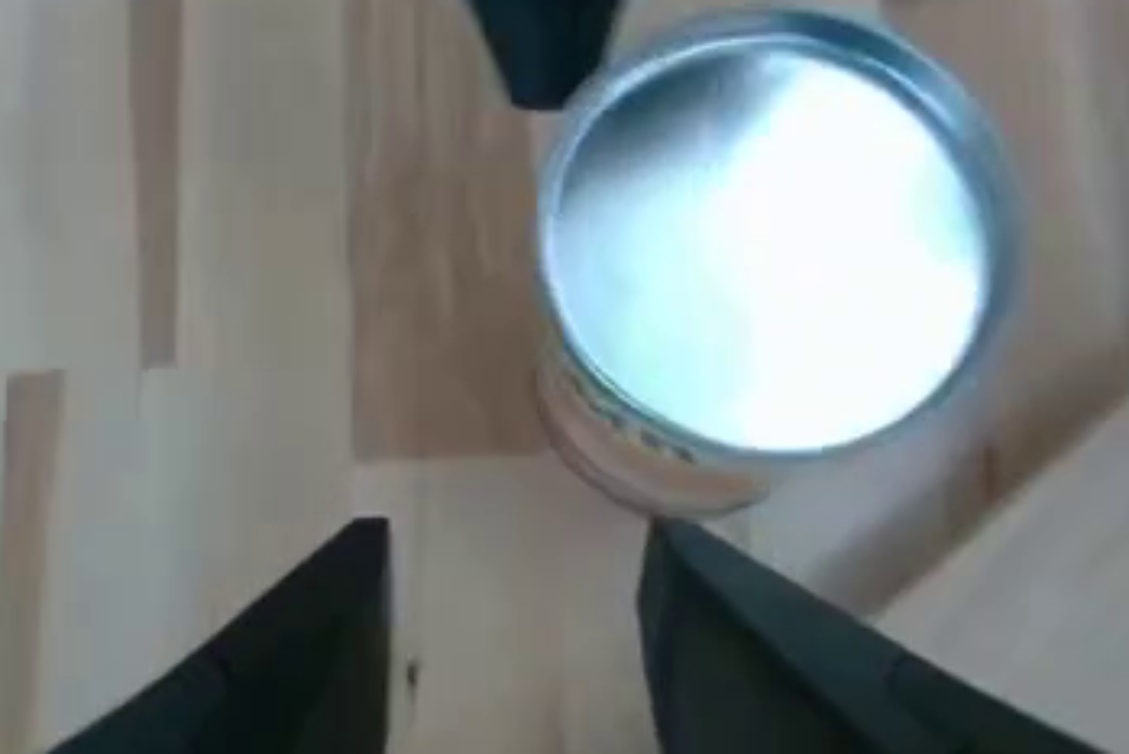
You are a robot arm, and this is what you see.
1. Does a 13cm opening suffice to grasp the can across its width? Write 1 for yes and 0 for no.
1
